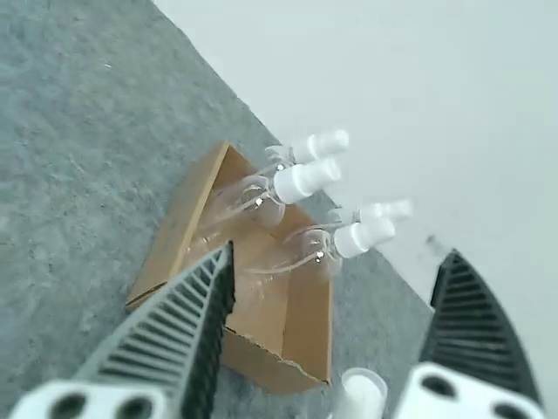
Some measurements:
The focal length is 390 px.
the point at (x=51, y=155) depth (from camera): 10 in
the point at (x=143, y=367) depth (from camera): 3 in
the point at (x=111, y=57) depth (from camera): 14 in
